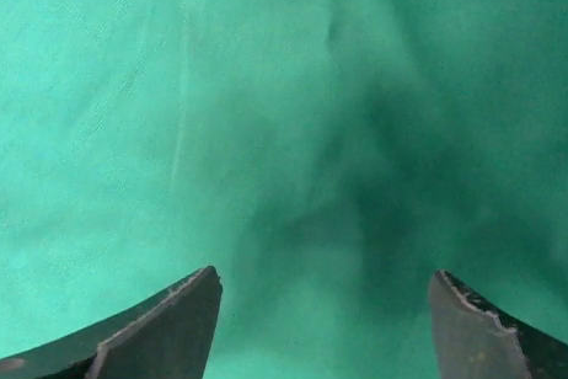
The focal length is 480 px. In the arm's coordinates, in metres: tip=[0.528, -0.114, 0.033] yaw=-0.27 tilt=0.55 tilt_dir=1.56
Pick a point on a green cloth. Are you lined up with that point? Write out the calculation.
Green cloth: at (331, 113)
Where the gripper would land: (332, 259)
Error right in the image ≈ 0.000 m
Error up in the image ≈ 0.049 m
Image right, in the arm's axes = (cos(yaw), sin(yaw)) = (cos(-0.27), sin(-0.27)) = (0.964, -0.267)
Image up, in the arm's axes = (-sin(yaw), cos(yaw)) = (0.267, 0.964)
Move = error right · image right + error up · image up = 0.000 · (0.964, -0.267) + 0.049 · (0.267, 0.964) = (0.013, 0.047) m
New position = tip + move = (0.528, -0.114) + (0.013, 0.047) = (0.541, -0.067) m
Length of the move = √(0.013² + 0.047²) = 0.049 m
Lined up (within 0.02 m)? 0.049 ≥ 0.02, so no
